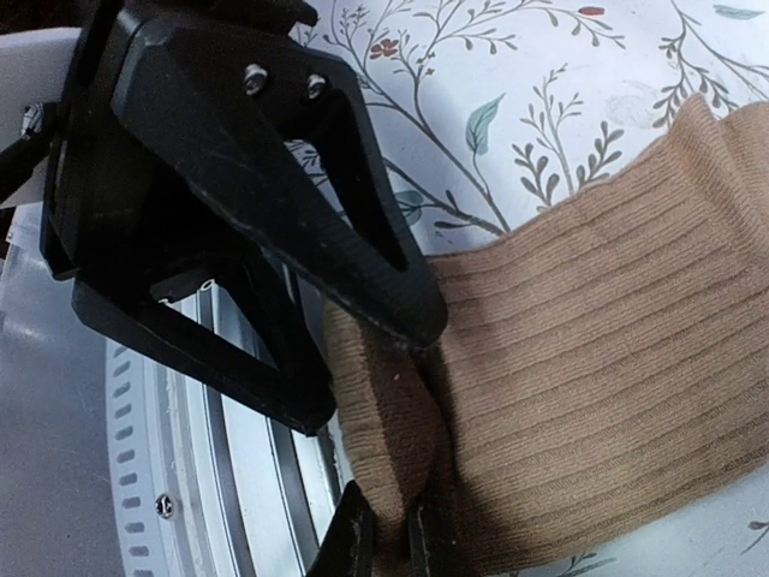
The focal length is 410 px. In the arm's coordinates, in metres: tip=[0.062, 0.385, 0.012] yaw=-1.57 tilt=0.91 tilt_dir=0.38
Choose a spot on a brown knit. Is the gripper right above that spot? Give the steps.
Brown knit: at (596, 369)
Spot straight below the gripper: (401, 493)
Error right in the image ≈ 0.052 m
Error up in the image ≈ 0.027 m
Image right, in the arm's axes = (cos(yaw), sin(yaw)) = (cos(-1.57), sin(-1.57)) = (0.001, -1.000)
Image up, in the arm's axes = (-sin(yaw), cos(yaw)) = (1.000, 0.001)
Move = error right × image right + error up × image up = 0.052 × (0.001, -1.000) + 0.027 × (1.000, 0.001) = (0.027, -0.052) m
Target = tip + move = (0.062, 0.385) + (0.027, -0.052) = (0.089, 0.333) m
Distance to move = √(0.027² + (-0.052)²) = 0.059 m
Lined up (within 0.02 m)? 0.059 ≥ 0.02, so no
